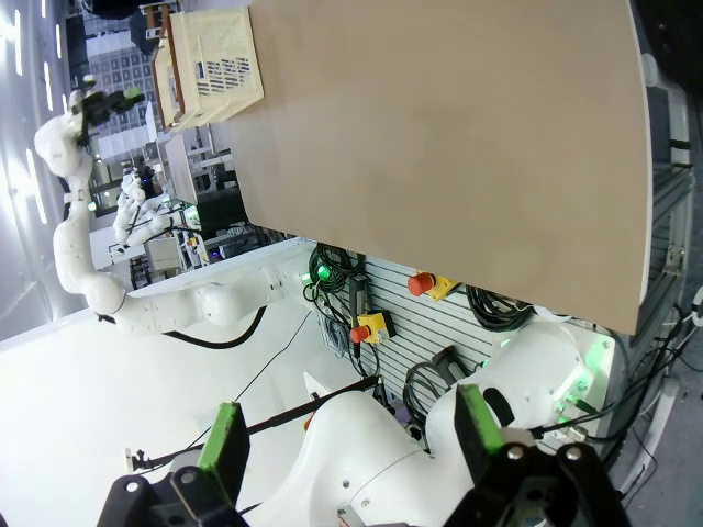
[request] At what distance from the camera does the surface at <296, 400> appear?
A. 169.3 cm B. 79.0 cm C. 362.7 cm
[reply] A
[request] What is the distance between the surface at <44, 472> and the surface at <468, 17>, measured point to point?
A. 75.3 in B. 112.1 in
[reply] A
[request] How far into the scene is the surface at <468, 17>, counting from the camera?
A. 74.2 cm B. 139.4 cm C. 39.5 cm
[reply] C
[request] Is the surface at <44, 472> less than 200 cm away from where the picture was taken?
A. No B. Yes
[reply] B
